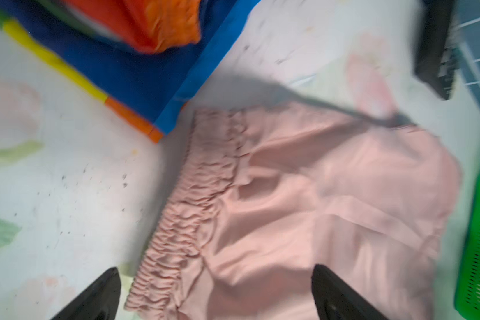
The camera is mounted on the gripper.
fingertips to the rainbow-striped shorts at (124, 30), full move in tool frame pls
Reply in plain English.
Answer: My fingers reach the rainbow-striped shorts at (124, 30) once I move 2 in left, 4 in up and 3 in forward.
